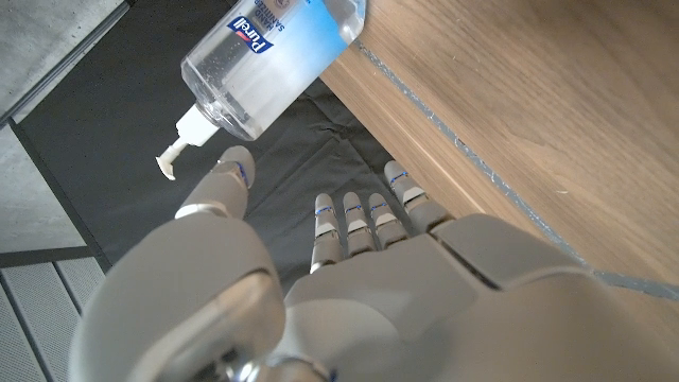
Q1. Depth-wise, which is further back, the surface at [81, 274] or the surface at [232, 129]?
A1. the surface at [81, 274]

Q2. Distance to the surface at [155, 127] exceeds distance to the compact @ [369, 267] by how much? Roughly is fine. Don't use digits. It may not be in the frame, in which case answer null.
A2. null

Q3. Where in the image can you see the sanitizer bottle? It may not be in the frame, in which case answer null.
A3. [274, 64]

